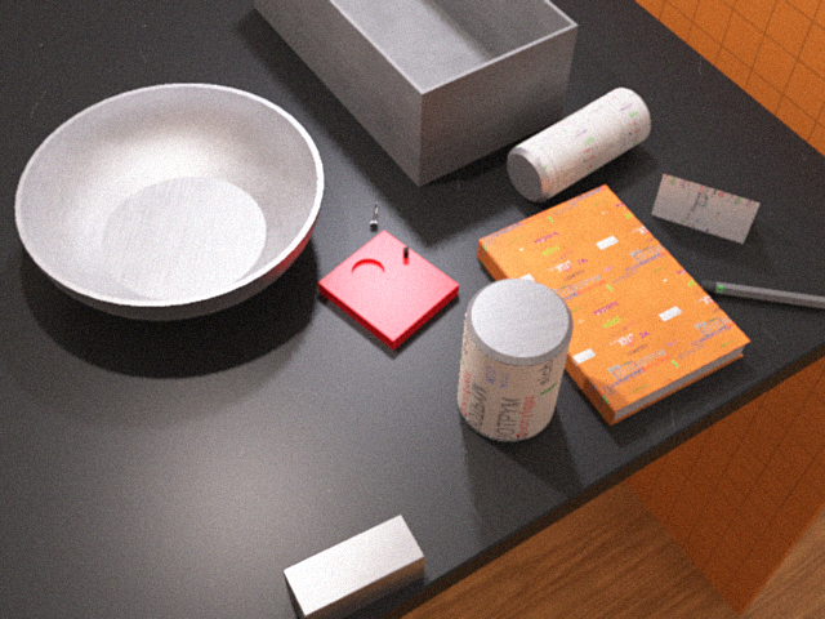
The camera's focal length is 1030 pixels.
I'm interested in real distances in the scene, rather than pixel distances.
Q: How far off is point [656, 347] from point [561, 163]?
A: 0.187 m.
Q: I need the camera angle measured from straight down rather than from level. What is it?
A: 37°.
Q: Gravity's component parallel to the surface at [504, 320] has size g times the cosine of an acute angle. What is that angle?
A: 90°.
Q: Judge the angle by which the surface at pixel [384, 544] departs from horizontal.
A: 0°.
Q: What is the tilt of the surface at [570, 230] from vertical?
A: 90°.
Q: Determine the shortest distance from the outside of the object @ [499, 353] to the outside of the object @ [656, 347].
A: 0.021 m.
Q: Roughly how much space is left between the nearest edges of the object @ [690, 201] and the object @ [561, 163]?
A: 0.046 m.
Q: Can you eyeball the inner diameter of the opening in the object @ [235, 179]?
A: 0.235 m.
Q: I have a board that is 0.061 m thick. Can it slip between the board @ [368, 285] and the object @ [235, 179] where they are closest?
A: No.
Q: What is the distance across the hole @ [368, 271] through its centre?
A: 0.028 m.
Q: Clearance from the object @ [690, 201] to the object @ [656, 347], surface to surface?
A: 0.029 m.
